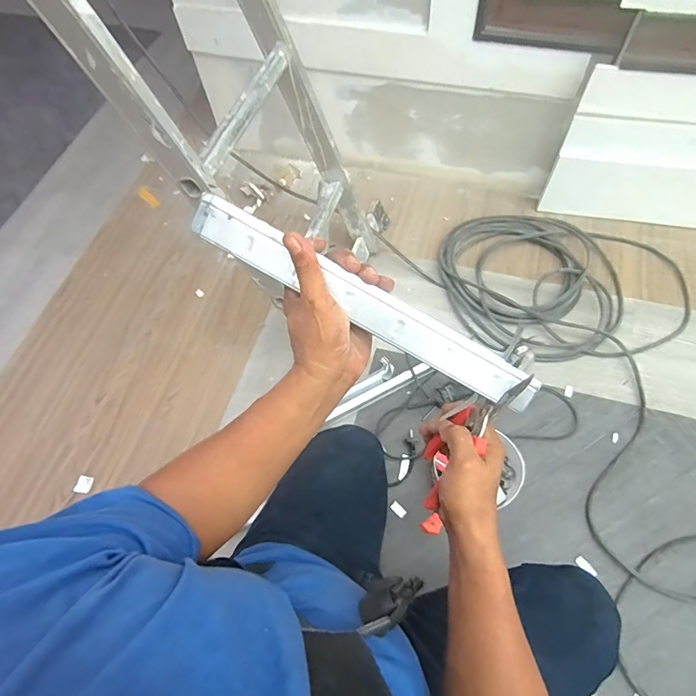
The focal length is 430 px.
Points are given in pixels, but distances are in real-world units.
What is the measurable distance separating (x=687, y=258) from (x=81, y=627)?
4.647ft

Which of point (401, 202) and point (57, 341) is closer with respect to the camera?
point (57, 341)

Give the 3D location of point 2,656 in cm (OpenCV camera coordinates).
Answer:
(-15.7, 14.1, 19.3)

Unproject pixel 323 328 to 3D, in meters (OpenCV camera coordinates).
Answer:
(-0.020, -0.015, 0.373)

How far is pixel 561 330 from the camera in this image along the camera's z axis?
106.0 cm

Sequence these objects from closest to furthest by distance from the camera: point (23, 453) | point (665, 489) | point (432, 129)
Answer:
point (665, 489)
point (23, 453)
point (432, 129)

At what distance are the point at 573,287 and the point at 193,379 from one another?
0.97 m

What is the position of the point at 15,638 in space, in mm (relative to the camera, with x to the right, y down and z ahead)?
(-157, 138, 201)

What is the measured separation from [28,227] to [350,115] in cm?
98.9

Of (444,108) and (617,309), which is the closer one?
(617,309)

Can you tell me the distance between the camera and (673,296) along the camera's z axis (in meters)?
1.09

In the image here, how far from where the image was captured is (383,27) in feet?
3.43

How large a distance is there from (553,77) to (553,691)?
1.18 m

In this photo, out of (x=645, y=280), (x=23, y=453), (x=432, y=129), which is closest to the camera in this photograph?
(x=23, y=453)

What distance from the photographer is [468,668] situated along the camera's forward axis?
35.5 centimetres

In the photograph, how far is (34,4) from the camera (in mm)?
522

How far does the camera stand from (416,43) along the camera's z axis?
3.462 feet

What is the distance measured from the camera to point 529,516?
2.840 feet

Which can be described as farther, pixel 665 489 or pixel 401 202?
pixel 401 202

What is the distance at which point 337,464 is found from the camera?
750 millimetres

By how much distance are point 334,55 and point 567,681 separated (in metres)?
1.34

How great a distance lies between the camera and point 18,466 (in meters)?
0.97

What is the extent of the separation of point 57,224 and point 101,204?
0.14m
